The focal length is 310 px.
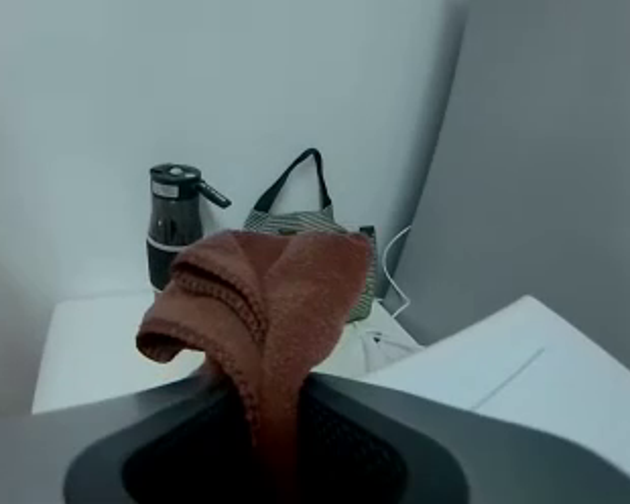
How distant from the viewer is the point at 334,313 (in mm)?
107

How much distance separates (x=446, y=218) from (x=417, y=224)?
0.056 meters

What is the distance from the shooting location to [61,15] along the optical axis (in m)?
0.246

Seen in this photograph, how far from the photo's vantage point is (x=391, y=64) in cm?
49.9

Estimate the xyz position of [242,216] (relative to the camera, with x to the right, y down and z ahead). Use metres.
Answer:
(-0.126, -0.062, 0.525)

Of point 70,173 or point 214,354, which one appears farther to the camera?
point 70,173

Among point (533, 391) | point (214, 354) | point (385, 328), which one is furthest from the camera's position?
point (385, 328)

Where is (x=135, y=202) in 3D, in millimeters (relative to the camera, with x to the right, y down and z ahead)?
(-282, -75, 429)

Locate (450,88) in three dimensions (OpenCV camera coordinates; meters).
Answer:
(0.298, -0.344, 0.586)

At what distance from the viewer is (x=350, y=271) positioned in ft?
0.368

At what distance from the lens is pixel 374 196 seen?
0.641 m

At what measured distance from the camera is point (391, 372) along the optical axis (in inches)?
6.20

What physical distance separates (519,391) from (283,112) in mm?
464

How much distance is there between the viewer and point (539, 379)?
166mm

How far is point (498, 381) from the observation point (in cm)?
16.2

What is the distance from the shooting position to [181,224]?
39.9 cm

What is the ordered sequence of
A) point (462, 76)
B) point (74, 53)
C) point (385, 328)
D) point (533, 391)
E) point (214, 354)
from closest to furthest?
point (214, 354) < point (533, 391) < point (74, 53) < point (462, 76) < point (385, 328)

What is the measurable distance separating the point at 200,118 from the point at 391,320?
490 mm

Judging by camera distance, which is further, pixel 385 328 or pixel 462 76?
pixel 385 328

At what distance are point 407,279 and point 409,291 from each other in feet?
0.077

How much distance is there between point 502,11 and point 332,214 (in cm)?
44.5

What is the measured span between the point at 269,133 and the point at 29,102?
14.30 inches

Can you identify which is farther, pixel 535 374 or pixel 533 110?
pixel 533 110
